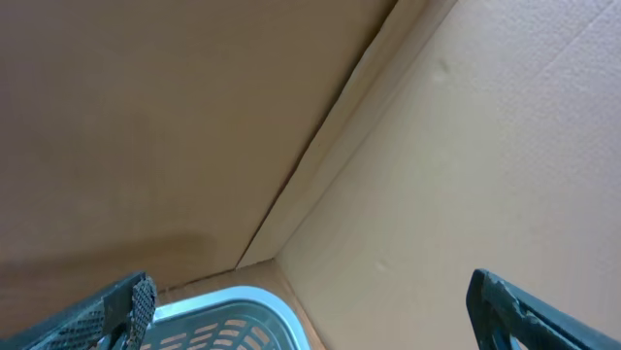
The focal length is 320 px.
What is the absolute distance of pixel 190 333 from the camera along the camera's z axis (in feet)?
1.157

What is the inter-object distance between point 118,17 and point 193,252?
1.376 ft

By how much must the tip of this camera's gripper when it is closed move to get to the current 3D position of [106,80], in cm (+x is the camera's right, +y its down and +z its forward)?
(-19.7, -12.6, 20.6)

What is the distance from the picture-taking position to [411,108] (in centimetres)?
51.9

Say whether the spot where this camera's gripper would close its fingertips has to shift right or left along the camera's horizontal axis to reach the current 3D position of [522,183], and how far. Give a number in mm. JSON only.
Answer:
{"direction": "right", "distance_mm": 284}

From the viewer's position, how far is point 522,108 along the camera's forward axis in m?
0.412

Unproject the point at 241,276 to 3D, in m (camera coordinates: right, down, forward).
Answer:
(-0.160, 0.229, 0.718)

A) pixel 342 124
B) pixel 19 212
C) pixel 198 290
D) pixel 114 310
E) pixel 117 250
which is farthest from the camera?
pixel 198 290

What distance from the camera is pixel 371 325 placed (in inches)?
23.98

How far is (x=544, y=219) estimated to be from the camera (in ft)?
1.321

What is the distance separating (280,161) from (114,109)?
0.929ft

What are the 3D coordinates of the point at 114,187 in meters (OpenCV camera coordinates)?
(-0.243, 0.014, 0.387)

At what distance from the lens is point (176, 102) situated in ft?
1.189

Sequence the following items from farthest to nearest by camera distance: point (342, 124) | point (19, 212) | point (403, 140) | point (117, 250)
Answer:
point (342, 124) > point (403, 140) > point (117, 250) > point (19, 212)

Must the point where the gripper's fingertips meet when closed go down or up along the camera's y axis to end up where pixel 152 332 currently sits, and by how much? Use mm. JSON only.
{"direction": "down", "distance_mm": 124}

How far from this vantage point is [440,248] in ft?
1.644

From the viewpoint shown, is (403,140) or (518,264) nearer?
(518,264)

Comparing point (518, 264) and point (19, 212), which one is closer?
point (19, 212)

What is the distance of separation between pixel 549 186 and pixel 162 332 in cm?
48.7

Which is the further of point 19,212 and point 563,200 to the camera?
point 563,200

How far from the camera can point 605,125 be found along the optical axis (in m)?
0.358

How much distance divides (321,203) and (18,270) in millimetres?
481

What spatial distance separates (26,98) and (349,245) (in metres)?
0.525

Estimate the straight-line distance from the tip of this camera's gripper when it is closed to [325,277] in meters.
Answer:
0.618

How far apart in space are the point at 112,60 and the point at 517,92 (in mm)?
479

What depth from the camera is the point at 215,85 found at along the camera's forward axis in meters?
0.378

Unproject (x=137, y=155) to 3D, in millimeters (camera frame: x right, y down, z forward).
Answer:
(-210, -25, 377)
